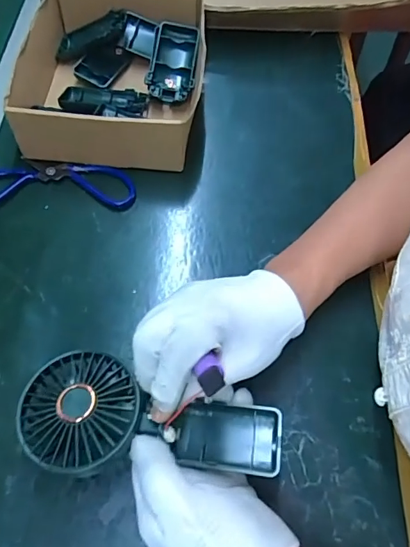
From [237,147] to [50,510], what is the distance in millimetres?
376

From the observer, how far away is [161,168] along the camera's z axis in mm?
461

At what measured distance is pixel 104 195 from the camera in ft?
1.470

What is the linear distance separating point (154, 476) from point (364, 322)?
223 millimetres

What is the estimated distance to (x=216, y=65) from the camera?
0.533 meters

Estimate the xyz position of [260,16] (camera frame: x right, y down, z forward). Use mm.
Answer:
(65, -308, 524)

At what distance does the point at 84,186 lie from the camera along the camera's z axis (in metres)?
0.447

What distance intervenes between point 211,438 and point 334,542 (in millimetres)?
112

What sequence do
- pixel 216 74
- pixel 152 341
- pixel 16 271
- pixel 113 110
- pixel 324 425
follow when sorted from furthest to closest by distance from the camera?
pixel 216 74, pixel 113 110, pixel 16 271, pixel 324 425, pixel 152 341

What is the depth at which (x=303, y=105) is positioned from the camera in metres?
0.512

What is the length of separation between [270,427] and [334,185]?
0.254 meters

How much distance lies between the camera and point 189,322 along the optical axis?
30.8cm

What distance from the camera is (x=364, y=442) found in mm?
364

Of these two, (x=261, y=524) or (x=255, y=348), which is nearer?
(x=261, y=524)

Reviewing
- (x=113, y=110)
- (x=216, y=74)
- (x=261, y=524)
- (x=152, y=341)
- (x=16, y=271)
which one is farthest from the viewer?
(x=216, y=74)

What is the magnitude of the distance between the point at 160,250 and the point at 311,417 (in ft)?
0.638

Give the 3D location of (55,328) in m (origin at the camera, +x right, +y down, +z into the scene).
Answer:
(-0.131, 0.046, 0.389)

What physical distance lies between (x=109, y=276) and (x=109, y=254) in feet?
0.075

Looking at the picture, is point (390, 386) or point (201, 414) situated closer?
point (390, 386)

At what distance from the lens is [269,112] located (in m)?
0.509

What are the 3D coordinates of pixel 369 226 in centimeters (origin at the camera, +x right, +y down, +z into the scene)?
(13.5, -4.0, 37.8)

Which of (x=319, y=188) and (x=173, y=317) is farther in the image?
(x=319, y=188)

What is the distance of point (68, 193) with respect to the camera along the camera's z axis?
0.446 metres
